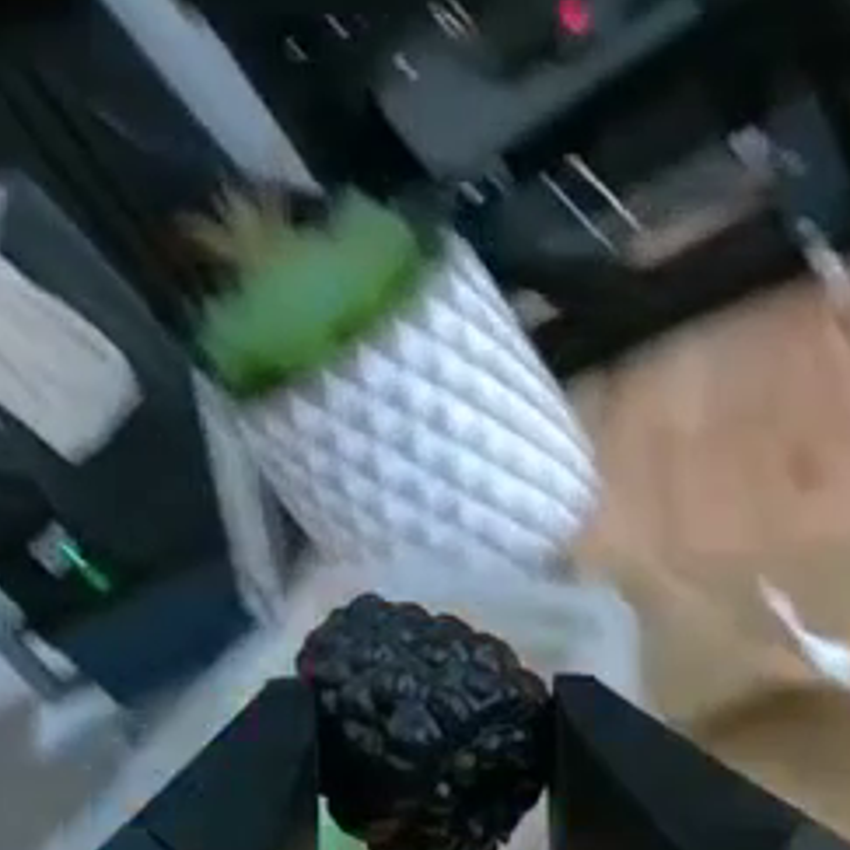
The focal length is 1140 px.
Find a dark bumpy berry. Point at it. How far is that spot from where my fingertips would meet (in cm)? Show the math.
Where the fingertips would meet: at (448, 728), depth ≈ 10.9 cm
Dark bumpy berry: at (428, 690), depth ≈ 10.5 cm
Ahead = object depth - fingertip depth = 10.5 - 10.9 = -0.4 cm
Right of the fingertips ≈ -0.2 cm
Down from the fingertips ≈ -0.4 cm
Total distance = √(ahead² + right² + down²) = √((-0.4)² + (-0.2)² + (-0.4)²) = 0.6 cm
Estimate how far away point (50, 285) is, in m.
1.802
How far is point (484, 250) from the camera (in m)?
0.591
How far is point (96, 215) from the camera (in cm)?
61.3
